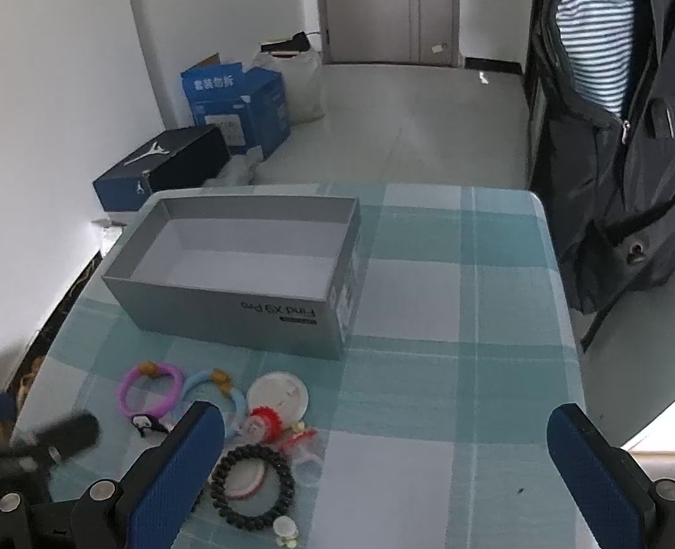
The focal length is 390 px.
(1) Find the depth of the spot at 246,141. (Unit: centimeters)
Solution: 131.0
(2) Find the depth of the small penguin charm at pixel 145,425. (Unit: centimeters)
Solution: 22.1
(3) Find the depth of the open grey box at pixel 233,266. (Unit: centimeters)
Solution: 33.2
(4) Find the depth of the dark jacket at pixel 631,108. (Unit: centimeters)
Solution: 26.2
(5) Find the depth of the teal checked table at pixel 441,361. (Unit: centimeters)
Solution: 24.4
